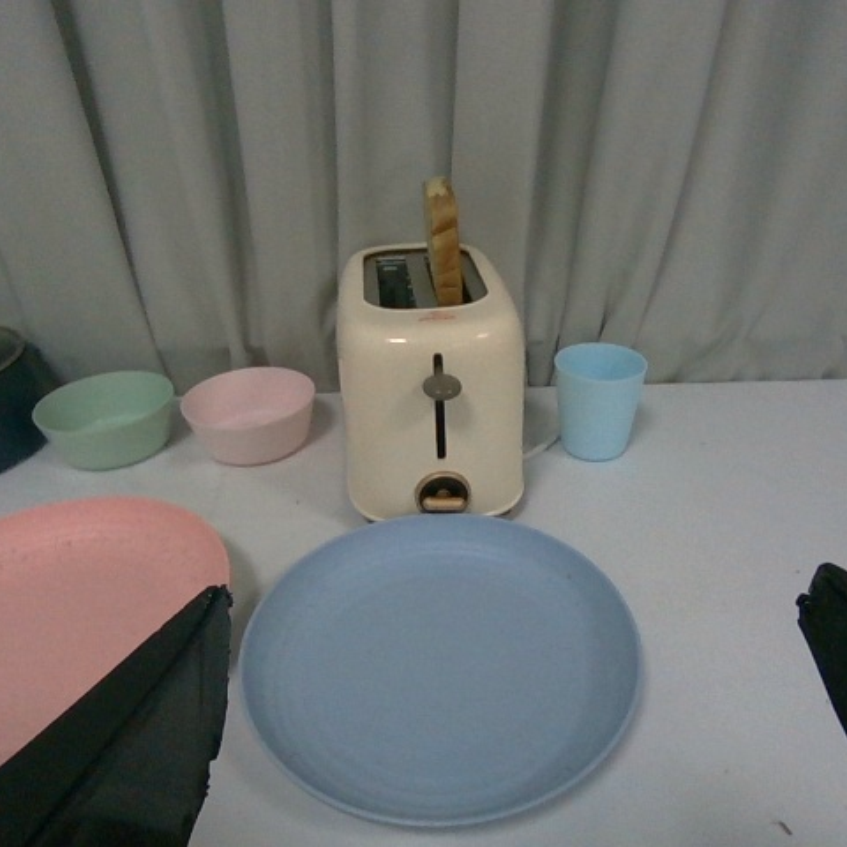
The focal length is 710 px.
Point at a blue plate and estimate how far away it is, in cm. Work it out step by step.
Position in the image: (440, 662)
Edges: (240, 670), (639, 670)
Apparent size = 639 - 240 = 399 px
True size ≈ 22.0 cm
Distance = focal length · true size / apparent size = 710 · 22.0 / 399 = 39.1 cm
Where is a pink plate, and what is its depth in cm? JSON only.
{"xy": [4, 622], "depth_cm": 45.2}
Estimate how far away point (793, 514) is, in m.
0.540
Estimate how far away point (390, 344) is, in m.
0.457
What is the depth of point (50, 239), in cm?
61.7
